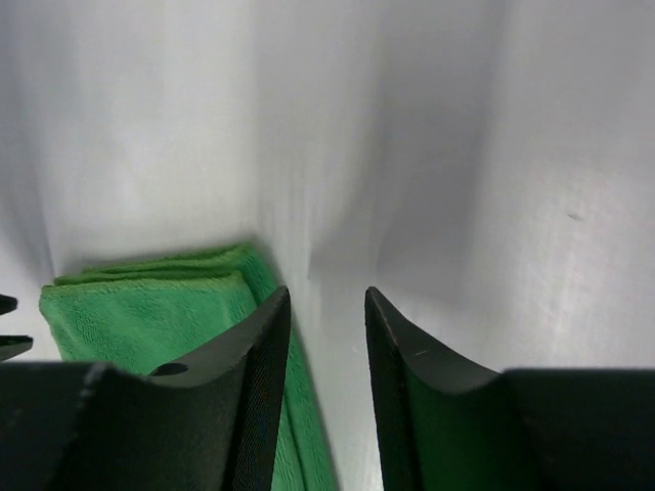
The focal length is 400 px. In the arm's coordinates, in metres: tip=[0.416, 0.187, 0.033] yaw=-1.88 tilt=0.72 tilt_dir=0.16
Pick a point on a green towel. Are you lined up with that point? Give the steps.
Green towel: pixel (137, 316)
Spot straight below the gripper: (342, 281)
Error right in the picture ≈ -0.104 m
Error up in the picture ≈ -0.029 m
Picture right, in the arm's axes = (cos(yaw), sin(yaw)) = (cos(-1.88), sin(-1.88)) = (-0.304, -0.953)
Picture up, in the arm's axes = (-sin(yaw), cos(yaw)) = (0.953, -0.304)
Move = error right × picture right + error up × picture up = -0.104 × (-0.304, -0.953) + (-0.029) × (0.953, -0.304) = (0.004, 0.108) m
New position = tip + move = (0.416, 0.187) + (0.004, 0.108) = (0.420, 0.295) m
Length of the move = √(0.004² + 0.108²) = 0.108 m
Lined up (within 0.02 m)? 0.108 ≥ 0.02, so no
